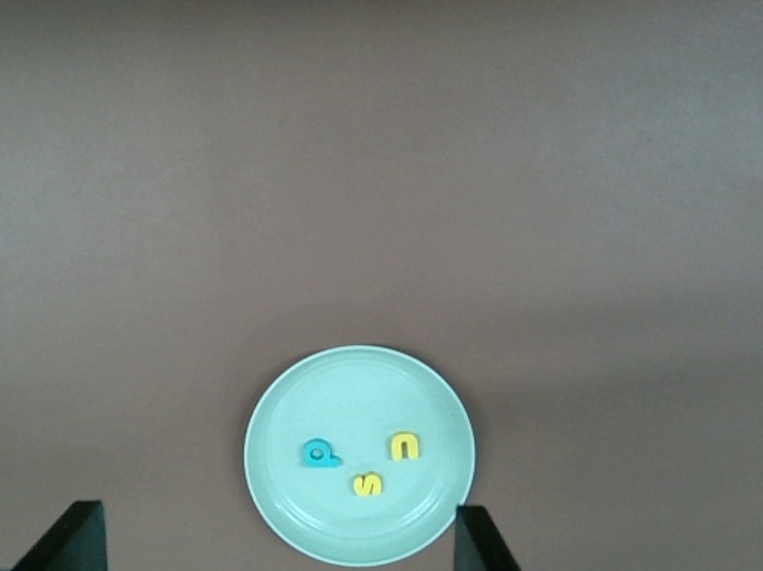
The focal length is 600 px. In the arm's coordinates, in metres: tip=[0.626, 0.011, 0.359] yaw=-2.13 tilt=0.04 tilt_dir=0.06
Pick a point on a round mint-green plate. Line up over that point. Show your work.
Round mint-green plate: at (349, 499)
Where the gripper would land: (319, 336)
Gap right in the image ≈ 0.025 m
Gap up in the image ≈ -0.149 m
Image right, in the arm's axes = (cos(yaw), sin(yaw)) = (cos(-2.13), sin(-2.13)) = (-0.531, -0.848)
Image up, in the arm's axes = (-sin(yaw), cos(yaw)) = (0.848, -0.531)
Move = gap right × image right + gap up × image up = 0.025 × (-0.531, -0.848) + (-0.149) × (0.848, -0.531) = (-0.140, 0.058) m
New position = tip + move = (0.626, 0.011) + (-0.140, 0.058) = (0.486, 0.069) m
Length of the move = √((-0.140)² + 0.058²) = 0.152 m
Lined up before the move (within 0.02 m)? 0.152 ≥ 0.02, so no
